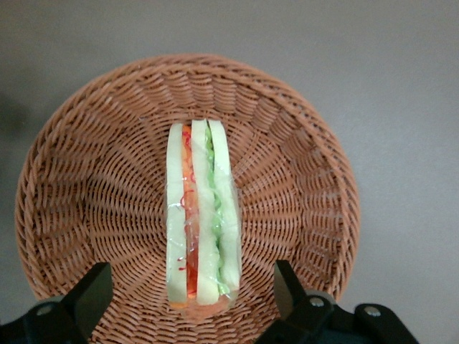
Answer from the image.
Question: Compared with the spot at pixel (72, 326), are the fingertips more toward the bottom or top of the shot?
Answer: top

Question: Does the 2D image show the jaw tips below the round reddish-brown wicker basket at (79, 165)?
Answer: yes

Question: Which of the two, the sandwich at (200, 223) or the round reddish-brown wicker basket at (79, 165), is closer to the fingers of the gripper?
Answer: sandwich

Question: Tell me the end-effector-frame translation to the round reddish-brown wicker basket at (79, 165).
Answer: 12.8 cm to the left, 4.6 cm up and 10.3 cm forward

